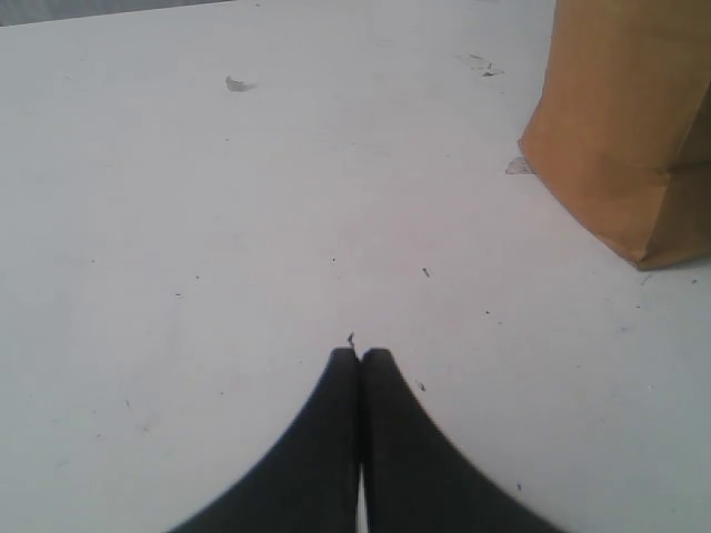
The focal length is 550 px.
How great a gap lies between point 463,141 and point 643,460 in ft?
0.83

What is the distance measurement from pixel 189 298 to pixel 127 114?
8.95 inches

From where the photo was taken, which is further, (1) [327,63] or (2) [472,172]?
(1) [327,63]

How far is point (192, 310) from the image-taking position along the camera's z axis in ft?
1.02

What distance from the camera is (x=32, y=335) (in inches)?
11.87

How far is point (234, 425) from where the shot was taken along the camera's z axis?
257mm

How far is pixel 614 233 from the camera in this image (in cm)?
32.4

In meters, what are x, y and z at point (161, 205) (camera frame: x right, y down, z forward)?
(-0.133, -0.025, 0.379)

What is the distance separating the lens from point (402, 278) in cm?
32.2

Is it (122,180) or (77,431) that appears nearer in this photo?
(77,431)

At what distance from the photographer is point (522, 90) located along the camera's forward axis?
0.47m

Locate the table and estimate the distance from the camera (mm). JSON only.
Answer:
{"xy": [200, 222], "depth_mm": 365}

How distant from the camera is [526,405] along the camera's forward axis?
0.26 m

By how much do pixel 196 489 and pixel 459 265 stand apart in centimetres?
18.4

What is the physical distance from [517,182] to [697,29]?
161 millimetres

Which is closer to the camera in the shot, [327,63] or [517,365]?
[517,365]

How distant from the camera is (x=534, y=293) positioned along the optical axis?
12.23 inches

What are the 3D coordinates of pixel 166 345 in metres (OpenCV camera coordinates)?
(-0.100, 0.055, 0.293)
